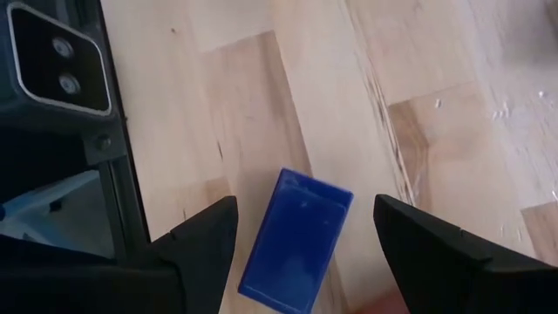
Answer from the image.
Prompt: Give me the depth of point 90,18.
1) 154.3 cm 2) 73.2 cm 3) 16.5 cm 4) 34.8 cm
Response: 3

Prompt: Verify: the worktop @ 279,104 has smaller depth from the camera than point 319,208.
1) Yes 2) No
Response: 2

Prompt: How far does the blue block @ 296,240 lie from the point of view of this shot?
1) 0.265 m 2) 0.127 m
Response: 2

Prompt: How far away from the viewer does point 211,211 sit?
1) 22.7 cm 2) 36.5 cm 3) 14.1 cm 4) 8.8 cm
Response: 4

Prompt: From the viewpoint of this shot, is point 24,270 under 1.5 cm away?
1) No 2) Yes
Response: 1

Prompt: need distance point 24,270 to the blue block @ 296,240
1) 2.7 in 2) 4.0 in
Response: 2

